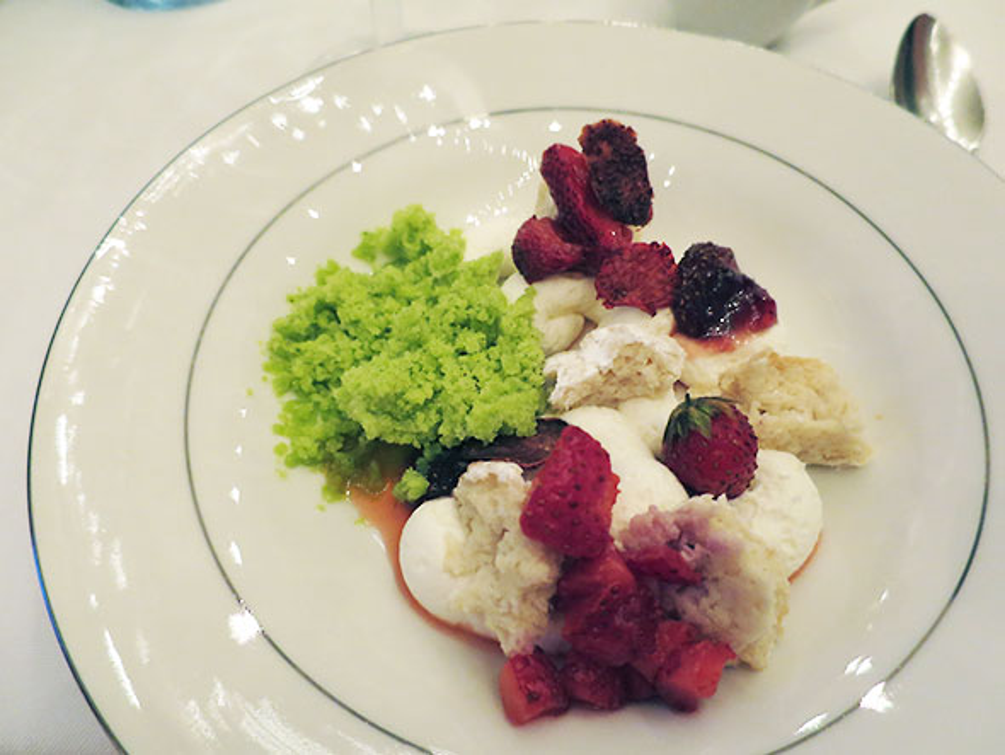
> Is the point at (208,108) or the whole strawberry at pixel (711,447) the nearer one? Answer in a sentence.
Comparing how far the point at (208,108) and the whole strawberry at pixel (711,447) are from the camera, the nearer is the whole strawberry at pixel (711,447).
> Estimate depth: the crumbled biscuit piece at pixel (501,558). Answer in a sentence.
The camera is separated from the crumbled biscuit piece at pixel (501,558) by 11 inches.
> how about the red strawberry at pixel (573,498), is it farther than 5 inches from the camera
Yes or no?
yes
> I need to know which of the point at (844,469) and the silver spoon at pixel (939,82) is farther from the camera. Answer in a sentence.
Seen from the camera, of the point at (844,469) and the silver spoon at pixel (939,82) the further one is the silver spoon at pixel (939,82).
